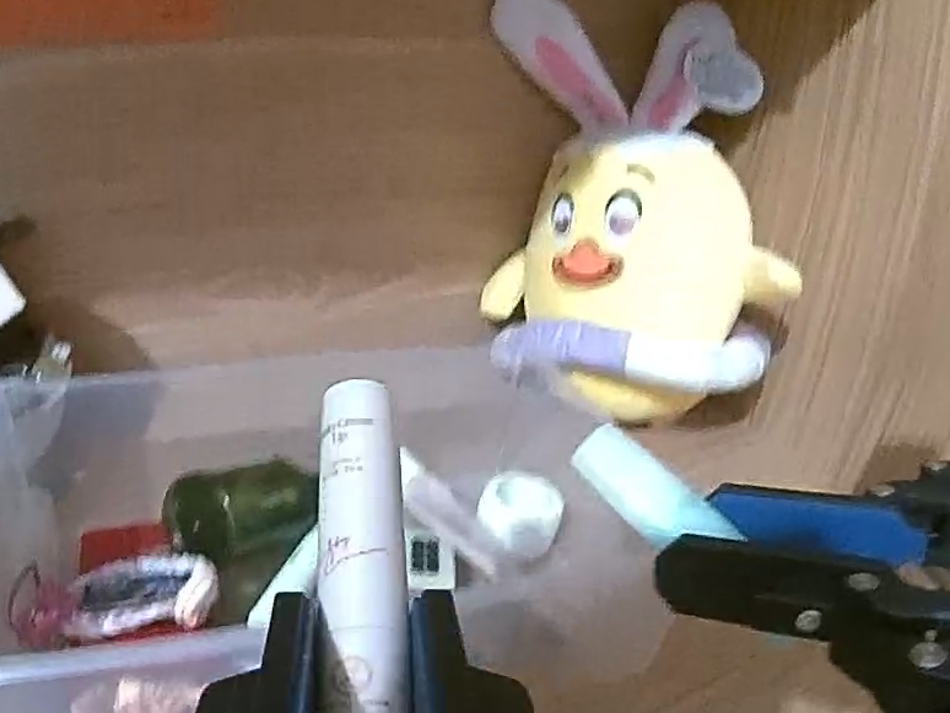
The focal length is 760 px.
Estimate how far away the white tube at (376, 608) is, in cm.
12.0
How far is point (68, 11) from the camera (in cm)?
32.1
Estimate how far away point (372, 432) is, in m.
0.141
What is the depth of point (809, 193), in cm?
38.5
